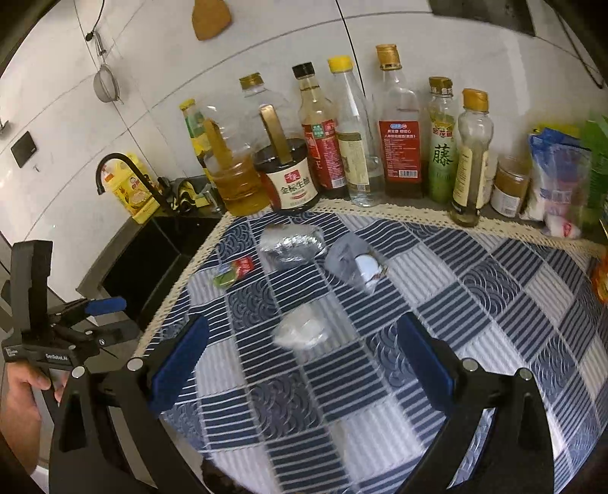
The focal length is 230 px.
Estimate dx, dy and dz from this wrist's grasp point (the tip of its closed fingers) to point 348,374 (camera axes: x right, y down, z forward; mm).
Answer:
(50, 94, 92)

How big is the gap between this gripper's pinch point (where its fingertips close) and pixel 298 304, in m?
0.175

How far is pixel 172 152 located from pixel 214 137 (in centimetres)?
38.2

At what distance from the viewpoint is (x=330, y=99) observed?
30.6 cm

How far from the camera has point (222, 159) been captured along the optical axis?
0.379 m

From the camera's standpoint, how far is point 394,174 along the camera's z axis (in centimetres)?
34.2

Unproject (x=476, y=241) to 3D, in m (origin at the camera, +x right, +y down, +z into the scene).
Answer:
(0.252, -0.015, 0.267)

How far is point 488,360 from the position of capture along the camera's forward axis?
6.68 inches

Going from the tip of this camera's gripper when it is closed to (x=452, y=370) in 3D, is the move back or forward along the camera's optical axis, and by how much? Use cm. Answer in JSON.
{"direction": "back", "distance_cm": 6.7}

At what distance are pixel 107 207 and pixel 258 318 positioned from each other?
2.366 ft

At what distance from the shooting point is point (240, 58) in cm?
31.3

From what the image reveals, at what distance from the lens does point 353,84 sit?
25.1 cm

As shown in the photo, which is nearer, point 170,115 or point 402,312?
point 402,312

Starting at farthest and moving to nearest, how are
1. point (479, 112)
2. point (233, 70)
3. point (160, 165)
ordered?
point (160, 165) > point (233, 70) > point (479, 112)

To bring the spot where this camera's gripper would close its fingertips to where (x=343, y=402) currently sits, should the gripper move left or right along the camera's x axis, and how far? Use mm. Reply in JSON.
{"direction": "right", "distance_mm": 42}

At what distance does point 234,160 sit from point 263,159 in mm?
65

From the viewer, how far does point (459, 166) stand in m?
0.245

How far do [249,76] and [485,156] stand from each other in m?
0.348

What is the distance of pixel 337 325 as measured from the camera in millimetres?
265

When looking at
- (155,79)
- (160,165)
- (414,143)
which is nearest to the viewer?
(414,143)

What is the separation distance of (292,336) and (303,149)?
0.293 m

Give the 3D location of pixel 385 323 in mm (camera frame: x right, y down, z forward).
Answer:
(96, 82, 246)

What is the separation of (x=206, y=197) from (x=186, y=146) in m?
0.210

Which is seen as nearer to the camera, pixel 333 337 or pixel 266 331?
pixel 333 337

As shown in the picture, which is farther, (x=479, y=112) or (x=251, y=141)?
(x=251, y=141)

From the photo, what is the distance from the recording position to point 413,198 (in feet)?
1.180

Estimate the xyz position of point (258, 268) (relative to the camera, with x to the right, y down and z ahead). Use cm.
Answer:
(-6.7, 2.5, 36.5)
